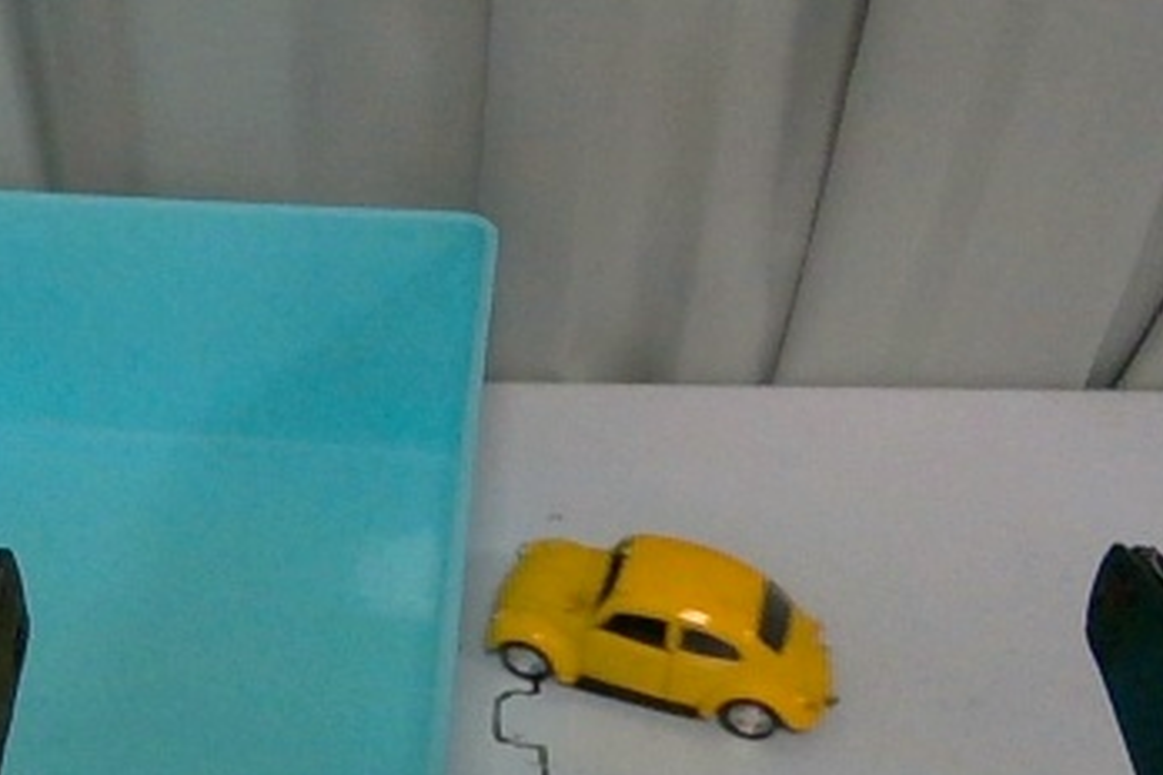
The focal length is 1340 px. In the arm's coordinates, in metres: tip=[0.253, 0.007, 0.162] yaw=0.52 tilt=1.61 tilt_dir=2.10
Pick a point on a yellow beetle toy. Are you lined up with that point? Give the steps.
Yellow beetle toy: pixel (663, 633)
Going straight down, the gripper lands: below the image
Offset right in the image ≈ 0.070 m
Offset up in the image ≈ 0.225 m
Image right, in the arm's axes = (cos(yaw), sin(yaw)) = (cos(0.52), sin(0.52)) = (0.868, 0.497)
Image up, in the arm's axes = (-sin(yaw), cos(yaw)) = (-0.497, 0.868)
Move = offset right · image right + offset up · image up = 0.070 · (0.868, 0.497) + 0.225 · (-0.497, 0.868) = (-0.051, 0.230) m
New position = tip + move = (0.253, 0.007) + (-0.051, 0.230) = (0.202, 0.237) m
Distance to move = √((-0.051)² + 0.230²) = 0.236 m
Lined up (within 0.02 m)? 0.236 ≥ 0.02, so no
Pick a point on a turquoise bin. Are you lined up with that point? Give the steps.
Turquoise bin: pixel (148, 215)
Going straight down, the gripper lands: below the image
Offset right in the image ≈ -0.099 m
Offset up in the image ≈ 0.344 m
Image right, in the arm's axes = (cos(yaw), sin(yaw)) = (cos(0.52), sin(0.52)) = (0.868, 0.497)
Image up, in the arm's axes = (-sin(yaw), cos(yaw)) = (-0.497, 0.868)
Move = offset right · image right + offset up · image up = -0.099 · (0.868, 0.497) + 0.344 · (-0.497, 0.868) = (-0.257, 0.249) m
New position = tip + move = (0.253, 0.007) + (-0.257, 0.249) = (-0.004, 0.256) m
Distance to move = √((-0.257)² + 0.249²) = 0.358 m
Lined up (within 0.02 m)? 0.358 ≥ 0.02, so no
